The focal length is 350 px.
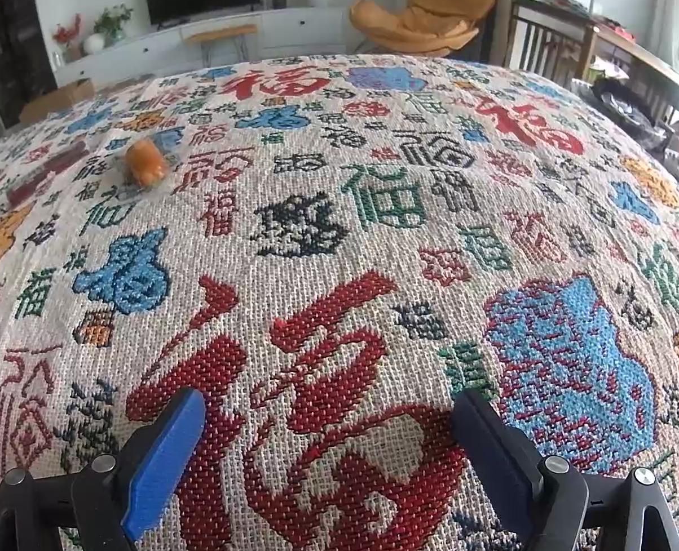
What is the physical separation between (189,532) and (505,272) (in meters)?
0.169

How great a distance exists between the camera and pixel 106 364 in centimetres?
11.8

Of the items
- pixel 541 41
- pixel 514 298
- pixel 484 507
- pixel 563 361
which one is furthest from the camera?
pixel 541 41

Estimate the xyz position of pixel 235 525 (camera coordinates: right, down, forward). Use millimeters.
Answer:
(-32, 77, 84)

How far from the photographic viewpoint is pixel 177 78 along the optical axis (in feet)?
1.256

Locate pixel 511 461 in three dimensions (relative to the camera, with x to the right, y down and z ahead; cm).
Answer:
(4.3, 4.4, 6.8)

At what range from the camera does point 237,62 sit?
2.130 meters

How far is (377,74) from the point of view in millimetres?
356

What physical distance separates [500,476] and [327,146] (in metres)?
0.215

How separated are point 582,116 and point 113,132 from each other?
1.819 feet

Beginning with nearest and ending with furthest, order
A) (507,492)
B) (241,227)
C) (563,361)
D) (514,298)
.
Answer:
(507,492) → (563,361) → (514,298) → (241,227)

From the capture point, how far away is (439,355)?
0.126 metres

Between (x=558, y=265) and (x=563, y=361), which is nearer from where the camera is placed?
(x=563, y=361)

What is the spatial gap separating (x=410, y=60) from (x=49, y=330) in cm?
49.9

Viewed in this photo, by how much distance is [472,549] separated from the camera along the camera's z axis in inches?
3.08

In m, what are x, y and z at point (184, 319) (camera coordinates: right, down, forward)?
(-0.065, 0.018, 0.135)

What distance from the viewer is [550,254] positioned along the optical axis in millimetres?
165

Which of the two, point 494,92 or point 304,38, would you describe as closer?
point 494,92

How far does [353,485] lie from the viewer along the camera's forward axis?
3.73 inches

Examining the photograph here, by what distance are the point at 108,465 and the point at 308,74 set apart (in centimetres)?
39.7

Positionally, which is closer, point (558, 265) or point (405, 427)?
point (405, 427)

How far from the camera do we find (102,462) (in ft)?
0.194

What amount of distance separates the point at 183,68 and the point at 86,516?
280.5 centimetres
